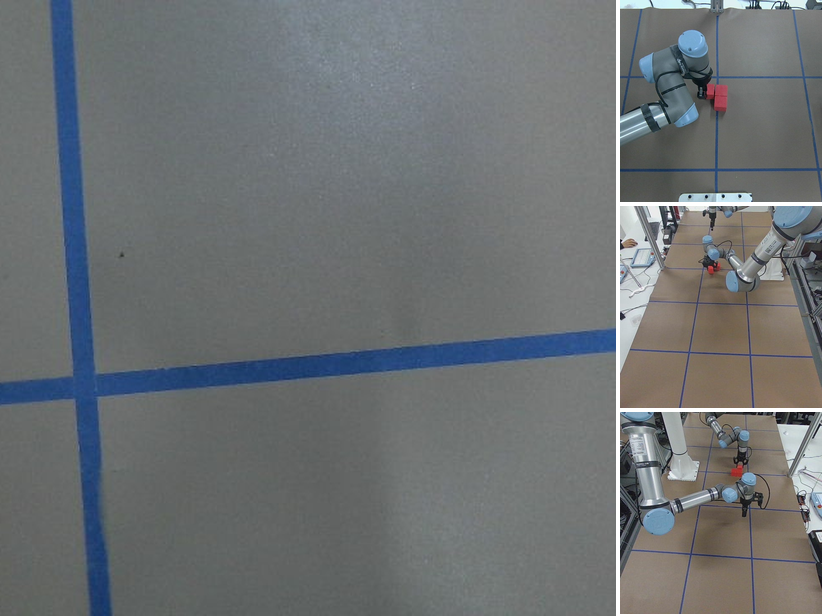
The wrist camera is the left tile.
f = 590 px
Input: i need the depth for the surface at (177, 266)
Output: 270 mm.
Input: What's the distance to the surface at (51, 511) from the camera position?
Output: 271 mm.
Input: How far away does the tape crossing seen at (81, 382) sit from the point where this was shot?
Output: 272 mm.
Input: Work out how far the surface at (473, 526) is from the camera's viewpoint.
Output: 262 mm.
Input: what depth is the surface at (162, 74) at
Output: 272 mm.
